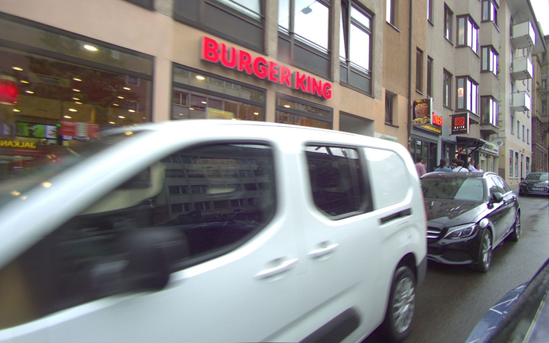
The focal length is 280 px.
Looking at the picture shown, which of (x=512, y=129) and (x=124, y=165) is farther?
(x=512, y=129)

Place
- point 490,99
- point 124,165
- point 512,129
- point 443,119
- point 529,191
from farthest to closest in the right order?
point 512,129 → point 490,99 → point 529,191 → point 443,119 → point 124,165

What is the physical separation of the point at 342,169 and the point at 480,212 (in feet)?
12.3

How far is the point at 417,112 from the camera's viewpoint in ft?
37.0

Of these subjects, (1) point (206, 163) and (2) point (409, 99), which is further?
(2) point (409, 99)

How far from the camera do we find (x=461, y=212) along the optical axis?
4386 millimetres

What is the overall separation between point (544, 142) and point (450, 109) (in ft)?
124

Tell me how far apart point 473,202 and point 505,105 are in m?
26.1

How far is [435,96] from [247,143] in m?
14.3

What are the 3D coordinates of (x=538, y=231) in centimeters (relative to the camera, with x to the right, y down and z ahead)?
(652, 148, 692)

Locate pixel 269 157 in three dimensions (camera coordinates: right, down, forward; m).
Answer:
(-0.01, -0.06, 1.52)

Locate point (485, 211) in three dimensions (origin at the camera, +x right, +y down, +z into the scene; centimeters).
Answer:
(340, 66, 449)

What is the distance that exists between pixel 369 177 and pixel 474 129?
19.1 metres

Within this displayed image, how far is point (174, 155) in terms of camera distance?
1.15m

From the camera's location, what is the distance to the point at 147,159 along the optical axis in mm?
1112

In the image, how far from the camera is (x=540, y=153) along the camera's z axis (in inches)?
1413

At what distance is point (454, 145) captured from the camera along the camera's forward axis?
1503cm

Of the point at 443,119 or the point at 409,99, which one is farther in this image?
the point at 443,119

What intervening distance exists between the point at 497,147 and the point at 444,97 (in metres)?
10.4

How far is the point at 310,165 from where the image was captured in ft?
5.83

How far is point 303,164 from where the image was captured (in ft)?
5.72

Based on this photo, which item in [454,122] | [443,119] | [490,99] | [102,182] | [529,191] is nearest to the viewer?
[102,182]

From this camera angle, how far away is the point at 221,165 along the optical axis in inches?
53.4
